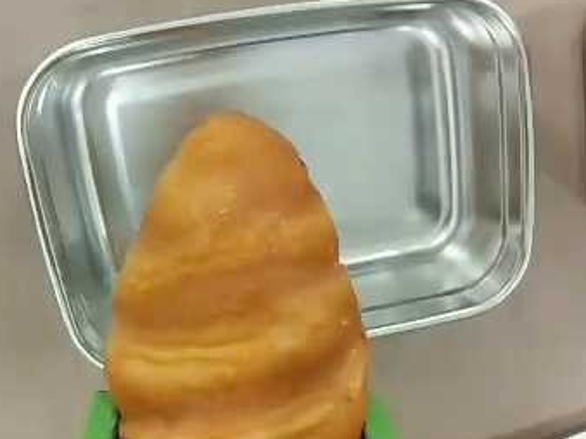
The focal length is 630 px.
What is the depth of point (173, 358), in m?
0.114
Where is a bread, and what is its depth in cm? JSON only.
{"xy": [237, 325], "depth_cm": 11.2}
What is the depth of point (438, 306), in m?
0.245
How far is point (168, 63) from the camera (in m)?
0.245
